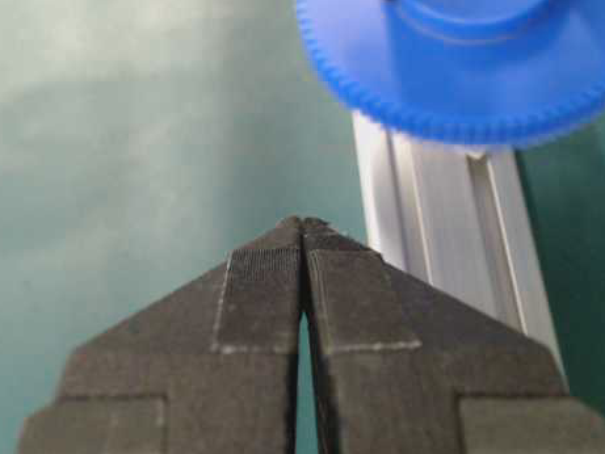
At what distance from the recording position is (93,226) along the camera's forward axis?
39.3 cm

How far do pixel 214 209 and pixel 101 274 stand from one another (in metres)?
0.06

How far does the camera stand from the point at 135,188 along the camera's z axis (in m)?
0.40

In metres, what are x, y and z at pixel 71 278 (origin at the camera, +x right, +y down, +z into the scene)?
(-0.103, 0.023, 0.381)

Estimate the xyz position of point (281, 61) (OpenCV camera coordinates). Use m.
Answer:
(-0.011, -0.084, 0.430)

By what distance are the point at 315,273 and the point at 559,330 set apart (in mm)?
250

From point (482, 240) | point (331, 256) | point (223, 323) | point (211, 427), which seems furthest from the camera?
point (482, 240)

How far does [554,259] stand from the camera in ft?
1.21

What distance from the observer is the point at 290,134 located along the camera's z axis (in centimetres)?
40.8

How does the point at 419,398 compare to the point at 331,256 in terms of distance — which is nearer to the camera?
the point at 419,398

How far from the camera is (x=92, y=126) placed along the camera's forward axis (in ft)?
1.38

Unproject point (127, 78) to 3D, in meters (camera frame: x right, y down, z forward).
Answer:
(-0.089, -0.076, 0.433)

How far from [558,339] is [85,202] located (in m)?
0.22

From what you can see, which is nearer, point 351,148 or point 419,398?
point 419,398

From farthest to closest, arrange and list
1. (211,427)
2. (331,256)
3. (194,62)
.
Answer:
(194,62)
(331,256)
(211,427)

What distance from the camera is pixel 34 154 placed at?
415 mm

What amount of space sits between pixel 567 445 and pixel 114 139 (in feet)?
1.19

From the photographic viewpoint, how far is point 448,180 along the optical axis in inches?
14.38

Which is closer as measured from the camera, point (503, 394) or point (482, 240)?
point (503, 394)

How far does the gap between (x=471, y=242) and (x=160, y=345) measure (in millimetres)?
272

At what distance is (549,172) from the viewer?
0.39 metres

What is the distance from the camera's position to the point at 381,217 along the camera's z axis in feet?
1.19

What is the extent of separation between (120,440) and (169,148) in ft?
1.12
